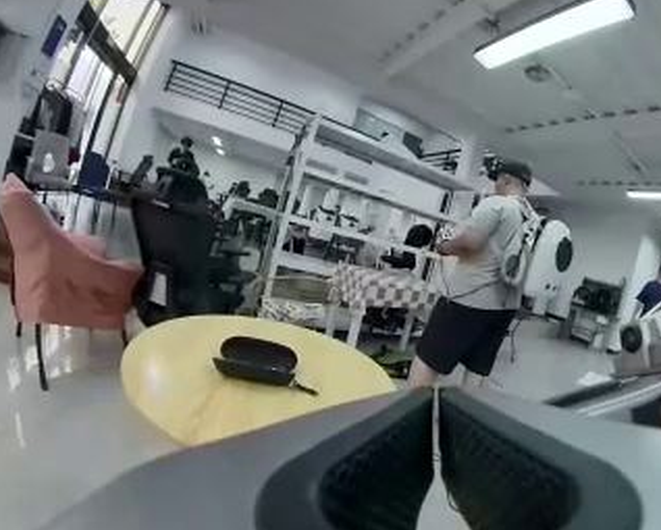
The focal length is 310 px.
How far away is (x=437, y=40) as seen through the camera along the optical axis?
2.038 m

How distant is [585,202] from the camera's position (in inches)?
178.04

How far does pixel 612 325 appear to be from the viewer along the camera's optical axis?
13.360 ft

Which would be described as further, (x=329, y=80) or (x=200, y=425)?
(x=329, y=80)

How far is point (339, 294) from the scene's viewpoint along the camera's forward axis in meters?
2.441

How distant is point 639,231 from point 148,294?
6.508 metres

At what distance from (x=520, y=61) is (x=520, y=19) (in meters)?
0.530

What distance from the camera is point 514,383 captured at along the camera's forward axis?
2.755m

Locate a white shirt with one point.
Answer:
(483, 275)

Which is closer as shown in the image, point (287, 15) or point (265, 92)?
point (287, 15)

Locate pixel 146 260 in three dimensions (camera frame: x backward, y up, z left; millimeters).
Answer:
(-1615, 10, 948)

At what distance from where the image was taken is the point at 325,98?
7.539 metres

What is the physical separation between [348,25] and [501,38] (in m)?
1.581

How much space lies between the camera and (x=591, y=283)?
4.382m

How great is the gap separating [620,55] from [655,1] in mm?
620

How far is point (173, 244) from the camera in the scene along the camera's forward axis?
1509mm

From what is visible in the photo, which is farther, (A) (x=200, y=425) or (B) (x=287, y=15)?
(B) (x=287, y=15)

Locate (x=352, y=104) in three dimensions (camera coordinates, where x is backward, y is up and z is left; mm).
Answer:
(-7592, 4115, -403)
